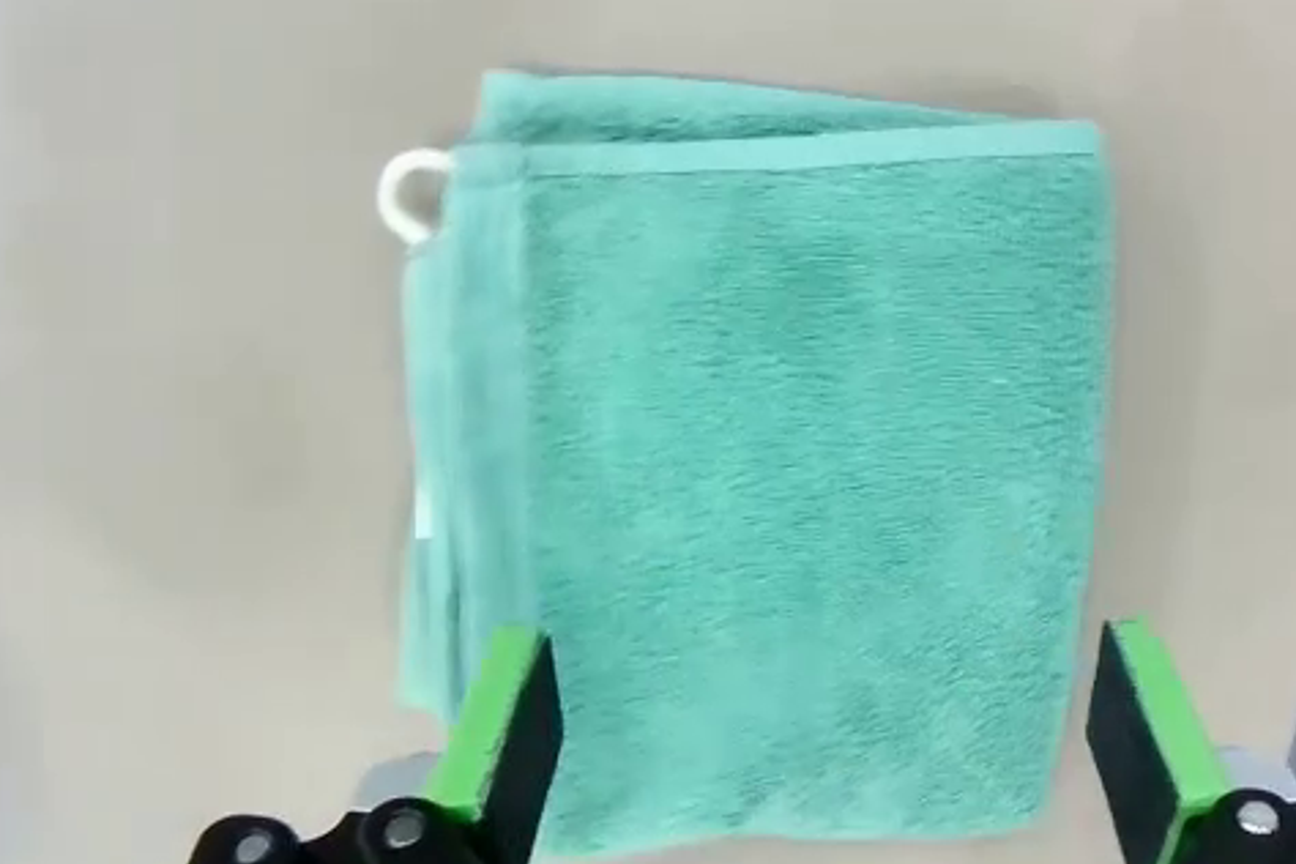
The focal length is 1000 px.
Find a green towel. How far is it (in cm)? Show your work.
Position in the image: (761, 348)
Endpoints: (747, 833), (762, 90)
Size in the image = √((762 − 747)² + (833 − 90)²) = 743 px
Actual size ≈ 19.3 cm
Distance from the camera = focal length × actual size / size in the image = 1000 × 19.3 / 743 = 26.0 cm
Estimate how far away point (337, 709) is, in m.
0.281
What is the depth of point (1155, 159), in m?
0.250
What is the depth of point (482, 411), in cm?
23.8
